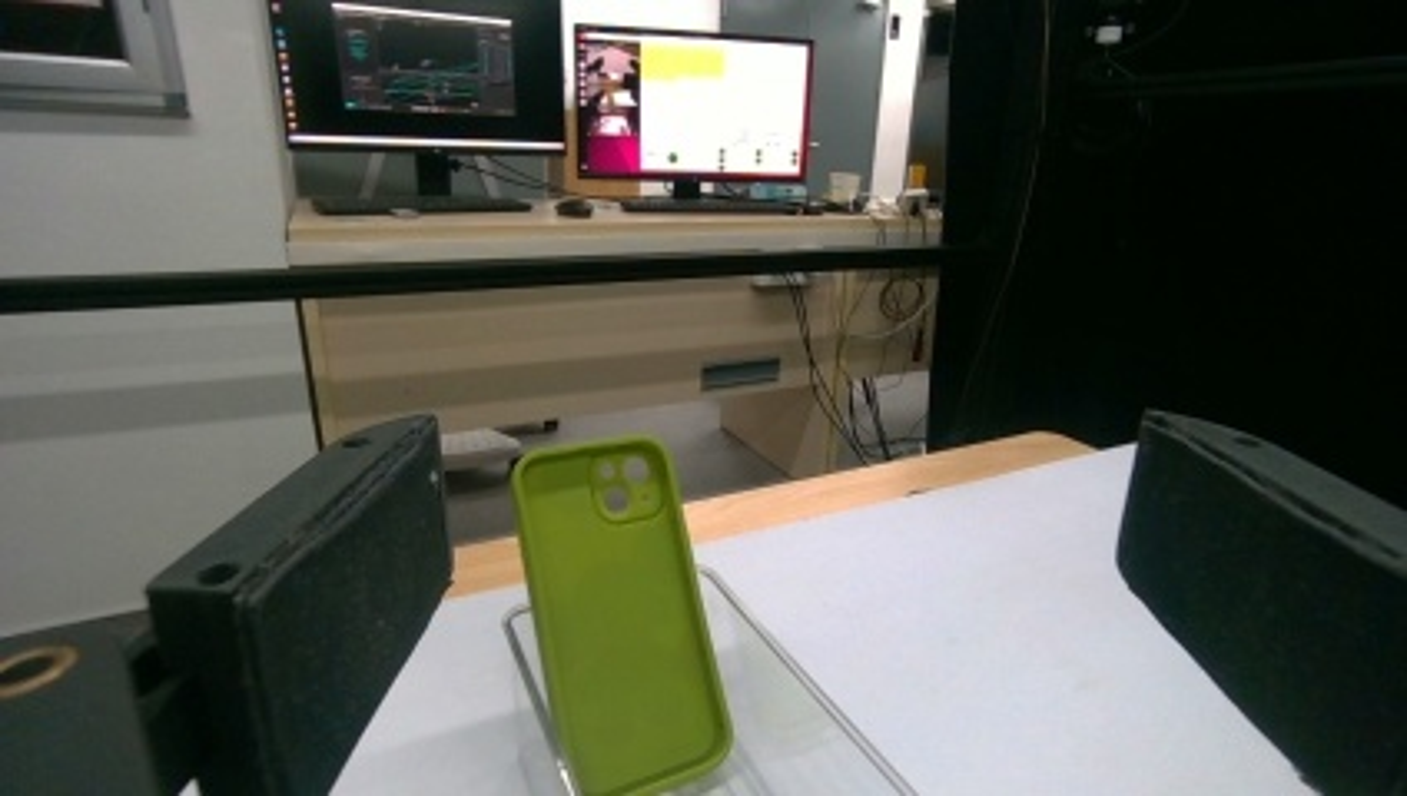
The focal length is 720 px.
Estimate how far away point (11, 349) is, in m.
1.099
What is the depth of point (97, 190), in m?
1.080
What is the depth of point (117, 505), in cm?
122.7
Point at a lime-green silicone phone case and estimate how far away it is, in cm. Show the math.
Position in the image: (638, 704)
Endpoints: (540, 633), (698, 597)
Size in pixels = √((698 - 540)² + (633 - 597)²) = 162 px
Physical size ≈ 7.3 cm
Distance = focal length · physical size / size in pixels = 720 · 7.3 / 162 = 32.4 cm
